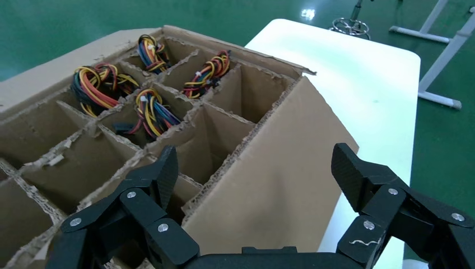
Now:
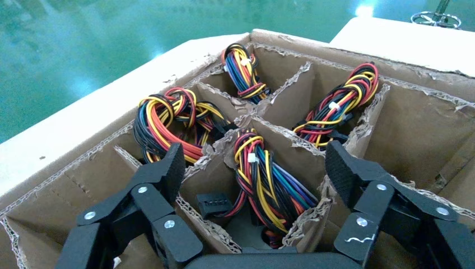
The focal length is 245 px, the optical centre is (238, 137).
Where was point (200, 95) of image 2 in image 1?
[122, 69]
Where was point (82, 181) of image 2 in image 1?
[32, 123]
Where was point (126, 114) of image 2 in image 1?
[64, 79]
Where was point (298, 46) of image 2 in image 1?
[192, 39]
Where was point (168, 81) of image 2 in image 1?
[97, 59]
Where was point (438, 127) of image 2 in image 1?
[269, 90]
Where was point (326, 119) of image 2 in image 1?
[194, 80]
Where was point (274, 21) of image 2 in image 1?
[218, 16]
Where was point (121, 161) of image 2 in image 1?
[62, 110]
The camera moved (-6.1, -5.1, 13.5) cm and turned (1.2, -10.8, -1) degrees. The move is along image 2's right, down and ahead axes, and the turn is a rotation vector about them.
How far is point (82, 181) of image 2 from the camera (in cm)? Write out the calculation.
Same point in image 1: (32, 123)
Lens distortion: small
Without the rotation = (32, 123) rotated by (-1.2, 10.8, 1) degrees = (101, 127)
Parallax in y = 127 - 181 = -54 px
Pixels from centre = 127 - 137 = -10 px
Depth = (focal length * move down - pixels from centre * move ahead) / parallax = (245 * (-5.1) - (-10) * 13.5) / (-54) = (-1249.5 - (-135)) / (-54) = -1114.5 / (-54) = 20.6 cm
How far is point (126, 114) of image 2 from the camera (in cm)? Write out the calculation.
Same point in image 1: (64, 79)
Lens distortion: small
Without the rotation = (64, 79) rotated by (-1.2, 10.8, 1) degrees = (127, 88)
Parallax in y = 88 - 114 = -26 px
Pixels from centre = 88 - 137 = -49 px
Depth = (focal length * move down - pixels from centre * move ahead) / parallax = (245 * (-5.1) - (-49) * 13.5) / (-26) = (-1249.5 - (-661.5)) / (-26) = -588 / (-26) = 22.6 cm
